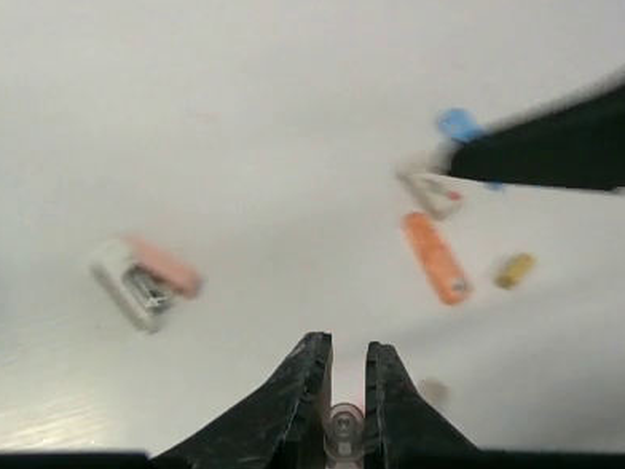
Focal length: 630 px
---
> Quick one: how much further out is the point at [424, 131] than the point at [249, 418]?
Around 19.1 inches
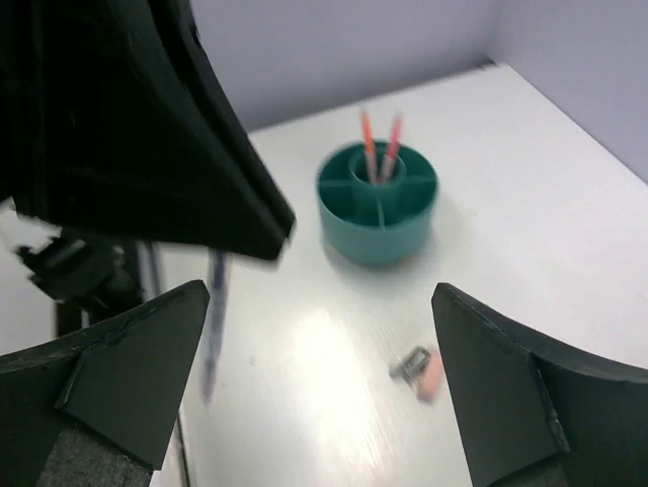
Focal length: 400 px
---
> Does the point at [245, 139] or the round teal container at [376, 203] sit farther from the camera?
The round teal container at [376, 203]
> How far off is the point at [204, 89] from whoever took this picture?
Around 5.3 inches
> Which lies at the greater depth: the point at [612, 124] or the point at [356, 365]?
The point at [612, 124]
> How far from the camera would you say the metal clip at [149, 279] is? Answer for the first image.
Around 18.0 inches
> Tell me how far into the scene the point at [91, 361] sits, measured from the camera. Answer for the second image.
Around 3.2 inches
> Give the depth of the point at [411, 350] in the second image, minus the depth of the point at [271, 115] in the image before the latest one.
-3.2 inches
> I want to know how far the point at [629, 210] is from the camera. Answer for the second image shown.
Around 22.0 inches
